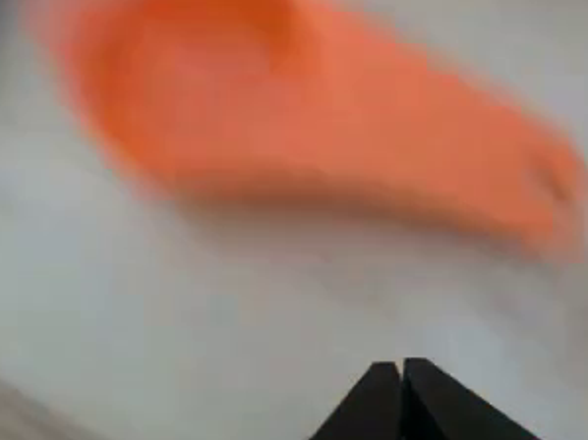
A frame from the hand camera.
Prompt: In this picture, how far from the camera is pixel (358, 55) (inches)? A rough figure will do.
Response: 7 in.

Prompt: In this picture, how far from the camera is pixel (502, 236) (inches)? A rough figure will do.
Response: 6 in.

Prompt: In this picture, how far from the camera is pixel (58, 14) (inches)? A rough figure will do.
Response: 8 in.

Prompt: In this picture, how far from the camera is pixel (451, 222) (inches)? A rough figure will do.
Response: 6 in.

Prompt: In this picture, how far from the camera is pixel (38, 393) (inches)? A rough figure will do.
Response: 6 in.

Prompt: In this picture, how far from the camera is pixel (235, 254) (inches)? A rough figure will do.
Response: 7 in.

